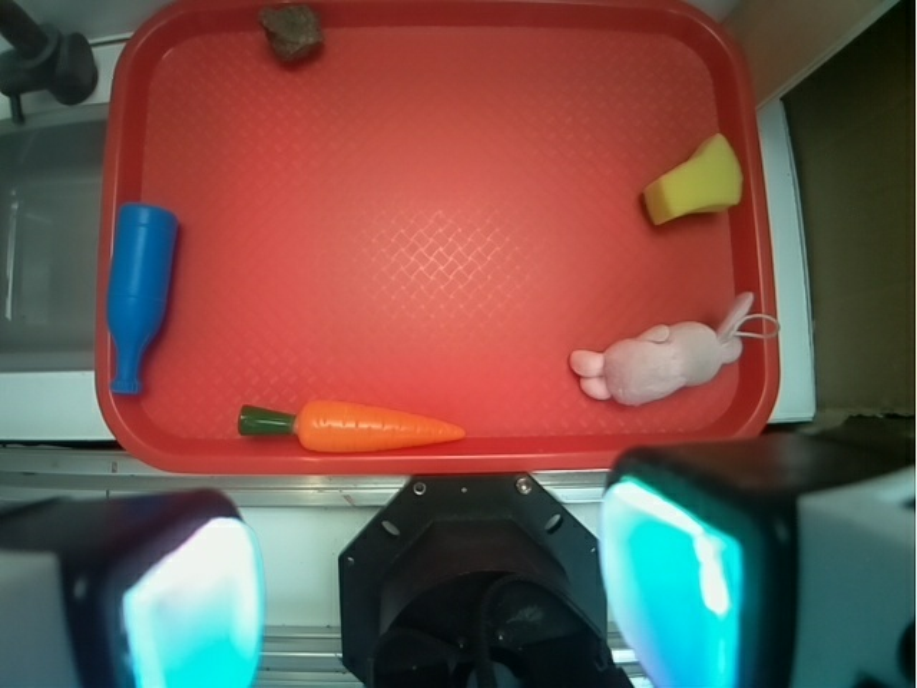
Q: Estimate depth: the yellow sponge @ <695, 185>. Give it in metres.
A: 0.268 metres from the camera.
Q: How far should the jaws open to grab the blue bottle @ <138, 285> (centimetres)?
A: roughly 3.1 centimetres
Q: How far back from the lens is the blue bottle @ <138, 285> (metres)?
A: It's 0.258 metres away.
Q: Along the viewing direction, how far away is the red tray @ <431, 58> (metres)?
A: 0.295 metres, roughly.
